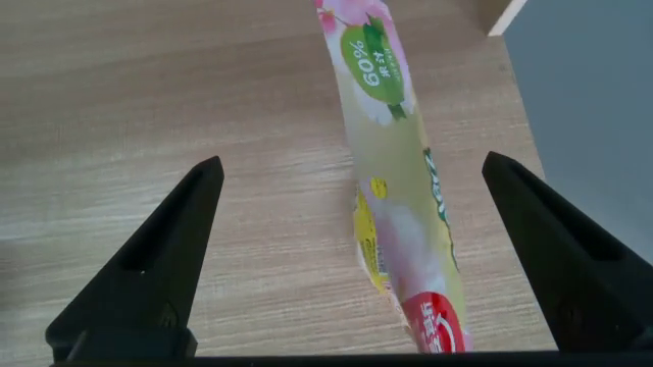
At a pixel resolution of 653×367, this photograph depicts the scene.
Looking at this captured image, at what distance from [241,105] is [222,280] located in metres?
0.163

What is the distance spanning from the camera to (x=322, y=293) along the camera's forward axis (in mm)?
279

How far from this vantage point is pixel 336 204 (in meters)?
0.295

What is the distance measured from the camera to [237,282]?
0.923 feet

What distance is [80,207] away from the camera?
0.980 ft

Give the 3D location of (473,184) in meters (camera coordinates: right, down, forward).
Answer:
(0.136, 0.002, 0.297)

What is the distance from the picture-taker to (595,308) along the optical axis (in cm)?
6.8

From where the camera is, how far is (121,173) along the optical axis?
0.305 metres

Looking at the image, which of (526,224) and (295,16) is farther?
(295,16)

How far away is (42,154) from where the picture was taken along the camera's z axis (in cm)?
31.1

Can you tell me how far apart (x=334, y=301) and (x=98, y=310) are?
9.13 inches

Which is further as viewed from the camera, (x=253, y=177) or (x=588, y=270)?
(x=253, y=177)

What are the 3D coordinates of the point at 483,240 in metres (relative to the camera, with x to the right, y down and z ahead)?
(0.139, 0.051, 0.285)

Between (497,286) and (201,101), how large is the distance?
12.46 inches

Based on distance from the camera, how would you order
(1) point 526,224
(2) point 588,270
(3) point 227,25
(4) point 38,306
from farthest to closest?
1. (3) point 227,25
2. (4) point 38,306
3. (1) point 526,224
4. (2) point 588,270

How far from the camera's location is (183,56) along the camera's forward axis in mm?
333

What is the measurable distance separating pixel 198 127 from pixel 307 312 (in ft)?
0.643

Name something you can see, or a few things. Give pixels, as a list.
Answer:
- bag (397, 204)
